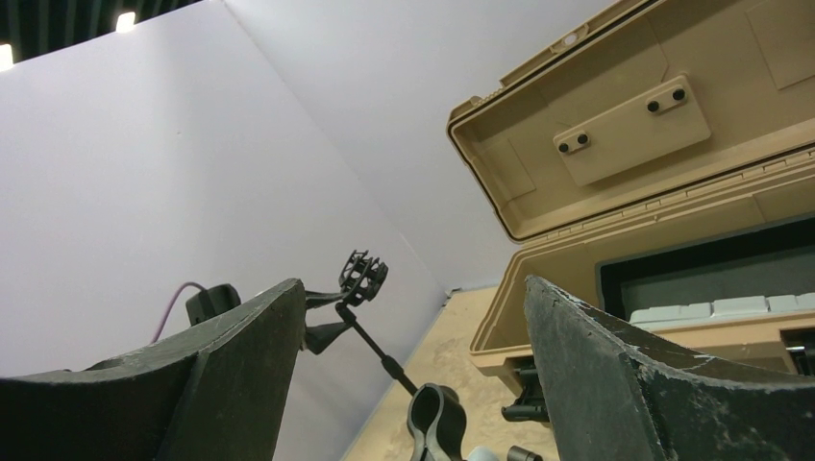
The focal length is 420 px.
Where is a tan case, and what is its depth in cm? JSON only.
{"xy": [669, 91], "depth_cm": 48.8}
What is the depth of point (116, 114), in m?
0.777
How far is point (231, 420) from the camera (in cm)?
9.4
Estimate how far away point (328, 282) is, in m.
0.965
